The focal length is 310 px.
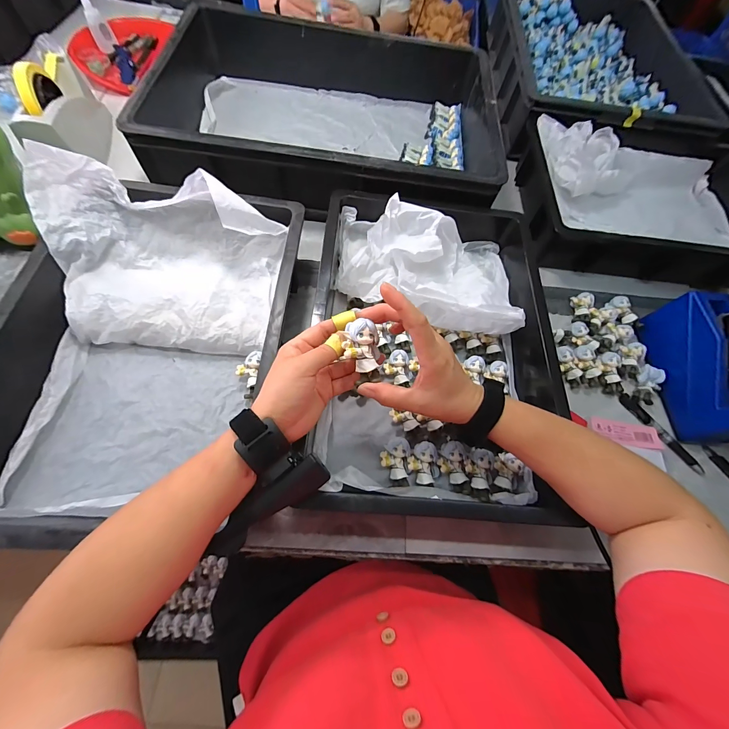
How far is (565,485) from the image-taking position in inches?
11.22

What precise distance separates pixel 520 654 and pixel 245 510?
0.233 metres

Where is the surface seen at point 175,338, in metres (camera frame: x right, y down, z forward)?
(-0.249, -0.035, 0.410)

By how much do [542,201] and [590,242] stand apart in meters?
0.107

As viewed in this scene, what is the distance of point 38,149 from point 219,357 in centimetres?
30.6

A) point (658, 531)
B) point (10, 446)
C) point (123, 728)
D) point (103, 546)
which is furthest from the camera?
point (10, 446)

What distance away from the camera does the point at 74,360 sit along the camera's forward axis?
40.5 centimetres

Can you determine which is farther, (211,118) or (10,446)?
(211,118)

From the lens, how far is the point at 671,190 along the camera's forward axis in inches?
23.86

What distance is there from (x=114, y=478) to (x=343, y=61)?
84.1 cm

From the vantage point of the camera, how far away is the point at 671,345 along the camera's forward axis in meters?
0.441

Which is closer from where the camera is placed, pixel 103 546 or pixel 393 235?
pixel 103 546

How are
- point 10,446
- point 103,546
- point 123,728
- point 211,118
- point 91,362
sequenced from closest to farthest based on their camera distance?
1. point 123,728
2. point 103,546
3. point 10,446
4. point 91,362
5. point 211,118

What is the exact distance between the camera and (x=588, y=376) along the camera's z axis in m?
0.461

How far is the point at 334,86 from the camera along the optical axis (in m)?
0.680

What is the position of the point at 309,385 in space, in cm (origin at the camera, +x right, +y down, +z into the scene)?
(-4.8, 1.9, 27.5)

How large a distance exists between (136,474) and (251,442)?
9.14 inches

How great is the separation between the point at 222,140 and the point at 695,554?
0.682 metres

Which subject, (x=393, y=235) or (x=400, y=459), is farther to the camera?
(x=393, y=235)

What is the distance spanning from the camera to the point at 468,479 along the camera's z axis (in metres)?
0.384

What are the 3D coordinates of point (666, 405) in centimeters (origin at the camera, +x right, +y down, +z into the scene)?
(42.5, 5.8, 43.9)

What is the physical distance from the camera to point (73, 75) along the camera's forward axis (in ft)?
1.755

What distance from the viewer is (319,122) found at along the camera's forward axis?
25.80 inches
